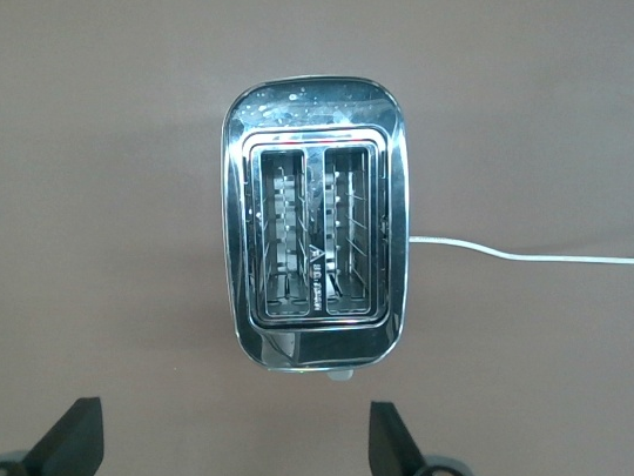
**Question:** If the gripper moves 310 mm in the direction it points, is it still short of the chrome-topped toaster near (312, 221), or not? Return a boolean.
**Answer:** False

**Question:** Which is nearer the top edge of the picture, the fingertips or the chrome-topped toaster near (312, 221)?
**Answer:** The chrome-topped toaster near (312, 221) is closer to the top edge than the fingertips.

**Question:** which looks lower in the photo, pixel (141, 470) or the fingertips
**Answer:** In the photo, pixel (141, 470) appears lower than the fingertips.

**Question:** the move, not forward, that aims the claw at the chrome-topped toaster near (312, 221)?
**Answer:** 48 mm right and 55 mm up, roughly.

